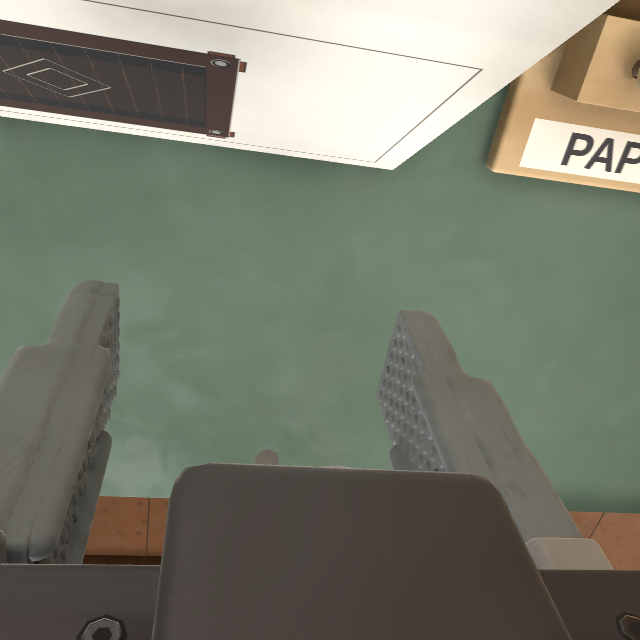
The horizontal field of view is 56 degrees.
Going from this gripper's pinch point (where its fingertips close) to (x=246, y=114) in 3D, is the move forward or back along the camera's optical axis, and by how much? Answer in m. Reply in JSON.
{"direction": "forward", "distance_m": 0.023}

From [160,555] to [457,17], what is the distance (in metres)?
1.614

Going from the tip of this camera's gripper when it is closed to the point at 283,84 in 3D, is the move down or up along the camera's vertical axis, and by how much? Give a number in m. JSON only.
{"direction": "up", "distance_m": 0.066}

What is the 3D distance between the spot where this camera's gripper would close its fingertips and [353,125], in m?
0.073

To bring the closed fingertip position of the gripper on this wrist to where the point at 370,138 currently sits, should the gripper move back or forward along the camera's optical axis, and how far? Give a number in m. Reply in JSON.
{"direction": "forward", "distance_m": 0.035}

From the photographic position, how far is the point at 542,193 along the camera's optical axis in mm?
247

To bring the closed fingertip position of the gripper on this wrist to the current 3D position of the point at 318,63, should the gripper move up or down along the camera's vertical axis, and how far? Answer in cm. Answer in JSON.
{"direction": "up", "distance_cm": 6.5}

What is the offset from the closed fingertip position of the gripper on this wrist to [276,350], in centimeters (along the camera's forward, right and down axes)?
(11.4, -0.3, 0.8)

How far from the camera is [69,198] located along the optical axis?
0.740ft

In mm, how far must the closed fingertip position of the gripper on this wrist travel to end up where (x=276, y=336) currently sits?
110

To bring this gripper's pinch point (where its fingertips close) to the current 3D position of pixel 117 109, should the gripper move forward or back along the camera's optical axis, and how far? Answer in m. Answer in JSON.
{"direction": "forward", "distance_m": 0.028}

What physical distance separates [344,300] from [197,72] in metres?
0.130

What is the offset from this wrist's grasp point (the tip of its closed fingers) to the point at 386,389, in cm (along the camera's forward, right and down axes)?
(0.1, 3.3, 1.2)

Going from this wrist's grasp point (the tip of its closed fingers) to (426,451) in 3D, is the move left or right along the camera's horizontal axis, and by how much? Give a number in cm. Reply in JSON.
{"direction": "right", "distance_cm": 3.9}

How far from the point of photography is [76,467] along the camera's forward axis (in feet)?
0.313

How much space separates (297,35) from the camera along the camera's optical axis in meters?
0.127

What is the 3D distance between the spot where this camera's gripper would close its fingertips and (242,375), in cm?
12.2

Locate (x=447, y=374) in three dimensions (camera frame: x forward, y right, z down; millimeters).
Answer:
(132, 28, 12)

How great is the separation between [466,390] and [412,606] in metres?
0.086

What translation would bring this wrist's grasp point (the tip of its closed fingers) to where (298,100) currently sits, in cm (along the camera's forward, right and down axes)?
(0.7, 1.0, -6.5)
